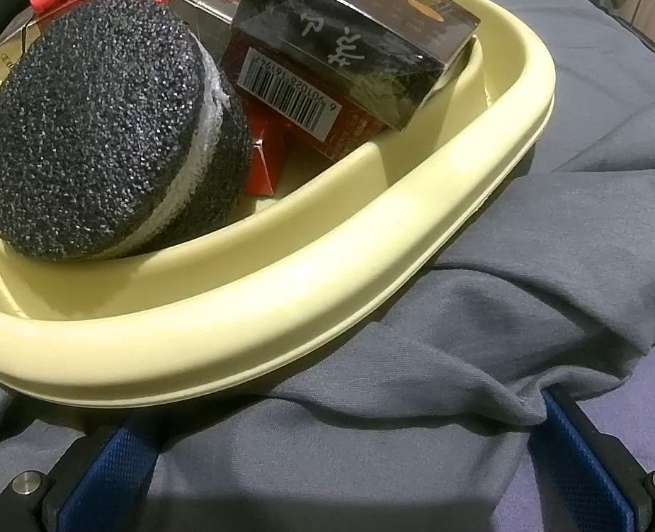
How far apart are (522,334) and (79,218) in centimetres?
10.9

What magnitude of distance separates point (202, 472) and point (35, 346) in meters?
0.050

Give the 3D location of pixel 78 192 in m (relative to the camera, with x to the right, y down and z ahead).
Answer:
(-0.056, -0.016, 0.086)

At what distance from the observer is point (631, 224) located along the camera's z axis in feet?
0.360

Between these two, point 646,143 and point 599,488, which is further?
point 646,143

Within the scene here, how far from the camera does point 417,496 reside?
93 mm

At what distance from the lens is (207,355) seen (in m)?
0.075

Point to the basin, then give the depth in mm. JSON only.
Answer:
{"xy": [271, 319], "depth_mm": 79}

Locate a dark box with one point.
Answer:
(356, 43)

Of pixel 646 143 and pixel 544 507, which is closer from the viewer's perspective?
pixel 544 507

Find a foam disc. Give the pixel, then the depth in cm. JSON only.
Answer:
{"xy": [108, 135], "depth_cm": 8.6}

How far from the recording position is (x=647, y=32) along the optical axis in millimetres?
1281

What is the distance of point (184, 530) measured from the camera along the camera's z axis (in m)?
0.088

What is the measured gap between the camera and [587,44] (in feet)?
0.795

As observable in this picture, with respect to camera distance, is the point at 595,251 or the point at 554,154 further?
the point at 554,154

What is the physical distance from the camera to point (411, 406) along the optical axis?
9.9 cm

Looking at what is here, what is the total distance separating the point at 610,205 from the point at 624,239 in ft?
0.047

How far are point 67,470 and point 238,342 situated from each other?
0.049 m

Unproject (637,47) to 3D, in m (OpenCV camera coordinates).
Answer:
(0.242, -0.173, 0.249)

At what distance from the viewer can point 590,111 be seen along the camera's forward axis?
0.191m
